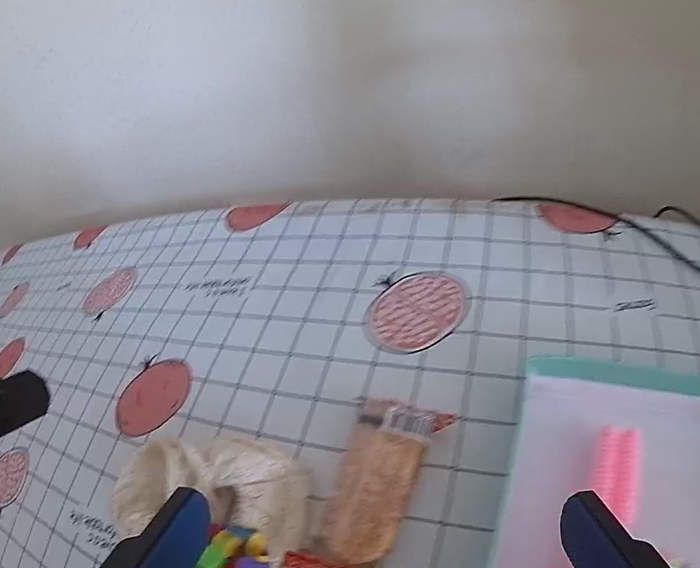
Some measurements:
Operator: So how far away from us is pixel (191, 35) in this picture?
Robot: About 386 mm
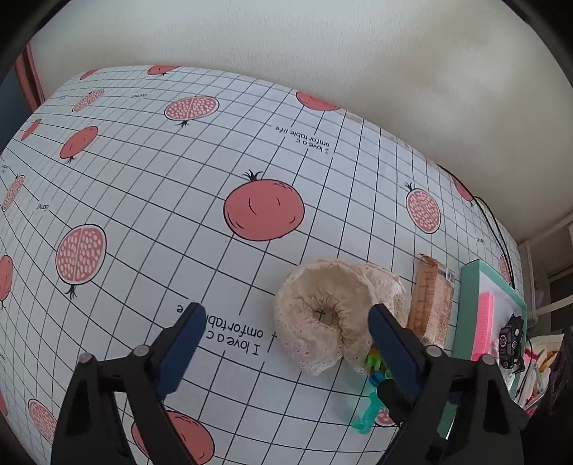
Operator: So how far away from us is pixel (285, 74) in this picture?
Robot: About 302 mm
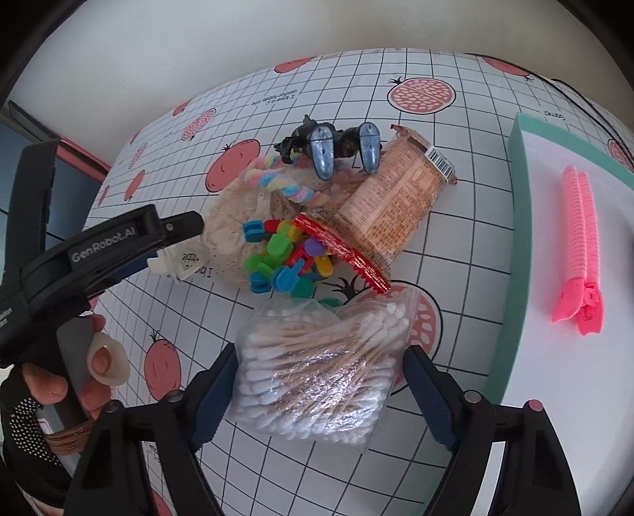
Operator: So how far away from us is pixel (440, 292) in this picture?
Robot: About 117 mm
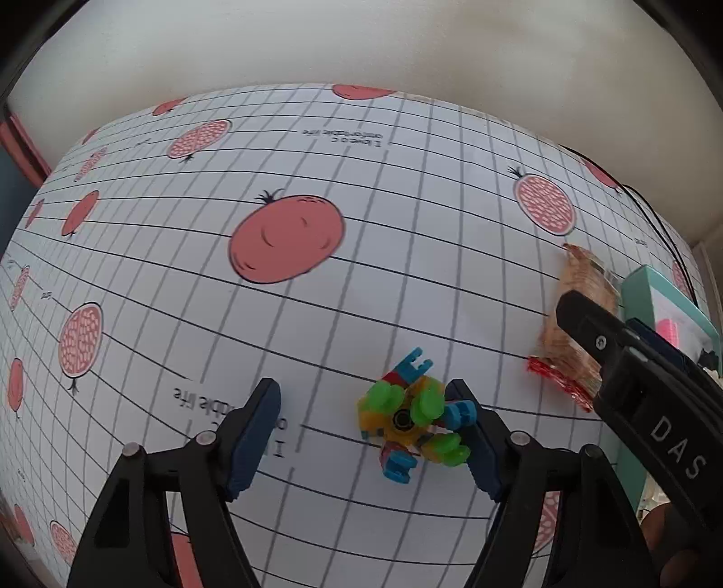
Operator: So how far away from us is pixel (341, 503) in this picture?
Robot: About 105 mm
